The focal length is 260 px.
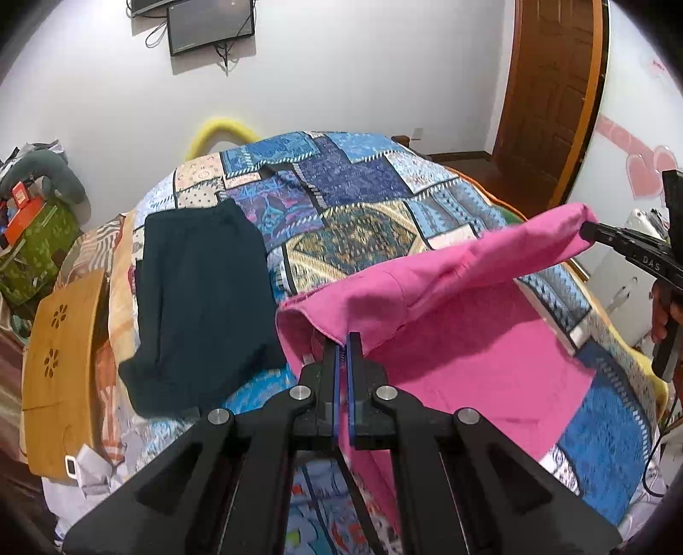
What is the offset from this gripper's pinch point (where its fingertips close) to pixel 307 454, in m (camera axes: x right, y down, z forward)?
(-0.026, 0.097, 0.028)

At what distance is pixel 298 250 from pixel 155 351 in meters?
0.247

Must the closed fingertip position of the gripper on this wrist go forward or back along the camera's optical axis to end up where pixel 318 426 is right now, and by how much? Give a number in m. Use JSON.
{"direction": "back", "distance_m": 0.063}

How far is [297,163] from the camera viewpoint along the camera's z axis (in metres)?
0.594

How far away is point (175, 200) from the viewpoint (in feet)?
1.649

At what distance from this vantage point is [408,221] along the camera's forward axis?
45.0 centimetres

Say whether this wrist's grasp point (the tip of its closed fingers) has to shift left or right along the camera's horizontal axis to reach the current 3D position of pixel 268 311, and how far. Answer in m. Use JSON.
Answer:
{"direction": "left", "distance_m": 0.082}

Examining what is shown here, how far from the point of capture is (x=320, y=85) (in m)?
1.137

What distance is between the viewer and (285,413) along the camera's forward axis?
0.068 meters

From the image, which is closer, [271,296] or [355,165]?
[271,296]

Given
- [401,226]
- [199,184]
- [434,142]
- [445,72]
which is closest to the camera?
[401,226]

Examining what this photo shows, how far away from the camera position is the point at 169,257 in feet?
1.094

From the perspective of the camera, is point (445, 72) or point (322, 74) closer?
point (322, 74)

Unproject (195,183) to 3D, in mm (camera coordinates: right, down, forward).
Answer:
(-351, -219, 529)

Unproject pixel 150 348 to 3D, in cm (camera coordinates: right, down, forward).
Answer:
(-25.2, 9.6, 26.5)

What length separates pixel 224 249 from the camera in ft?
1.165

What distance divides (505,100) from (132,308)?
253.0 cm

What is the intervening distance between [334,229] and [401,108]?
1.475 m

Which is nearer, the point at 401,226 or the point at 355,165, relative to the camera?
the point at 401,226

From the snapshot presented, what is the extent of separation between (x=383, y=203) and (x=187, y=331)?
0.384 m

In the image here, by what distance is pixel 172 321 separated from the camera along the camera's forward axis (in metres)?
0.292

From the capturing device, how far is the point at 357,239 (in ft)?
1.287

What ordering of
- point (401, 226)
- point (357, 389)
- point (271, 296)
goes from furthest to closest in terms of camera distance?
point (401, 226) → point (271, 296) → point (357, 389)

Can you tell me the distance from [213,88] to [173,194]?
84.6 cm

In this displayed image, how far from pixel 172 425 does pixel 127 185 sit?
54.64 inches

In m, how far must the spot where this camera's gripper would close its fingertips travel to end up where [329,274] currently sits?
0.221

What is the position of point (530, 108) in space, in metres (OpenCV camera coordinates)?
(1.437, -1.271, 1.302)
